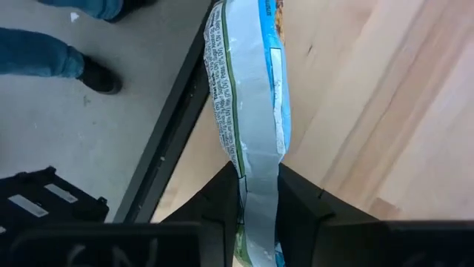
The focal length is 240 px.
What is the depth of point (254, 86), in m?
0.084
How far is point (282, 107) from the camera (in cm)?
8.6
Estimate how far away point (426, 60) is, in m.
0.109
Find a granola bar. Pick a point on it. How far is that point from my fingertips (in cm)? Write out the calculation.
Where the fingertips would meet: at (259, 174), depth ≈ 10.9 cm
Granola bar: at (248, 96), depth ≈ 8.4 cm
Forward = object depth − fingertip depth = 8.4 − 10.9 = -2.5 cm
Right of the fingertips ≈ -0.6 cm
Down from the fingertips ≈ -3.1 cm
Distance = √(forward² + right² + down²) = √((-2.5)² + (-0.6)² + (-3.1)²) = 4.0 cm
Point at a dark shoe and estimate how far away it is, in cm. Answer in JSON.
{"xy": [97, 74], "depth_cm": 99.9}
